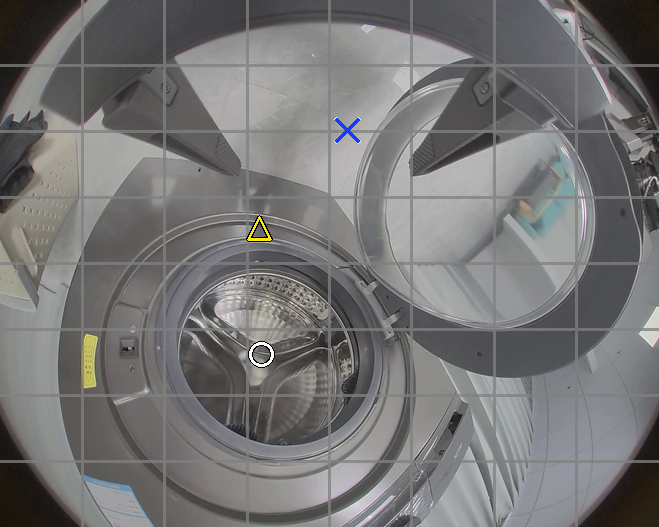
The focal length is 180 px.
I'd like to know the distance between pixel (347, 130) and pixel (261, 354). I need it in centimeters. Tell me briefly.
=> Straight-line distance, pixel (347, 130) to pixel (261, 354): 70.0 centimetres.
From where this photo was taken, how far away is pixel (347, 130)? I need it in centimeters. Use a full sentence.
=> From where the picture was taken, pixel (347, 130) is about 47.4 centimetres away.
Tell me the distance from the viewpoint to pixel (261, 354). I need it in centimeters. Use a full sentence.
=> The range from the camera to pixel (261, 354) is 43.4 centimetres.
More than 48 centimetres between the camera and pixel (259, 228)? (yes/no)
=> no
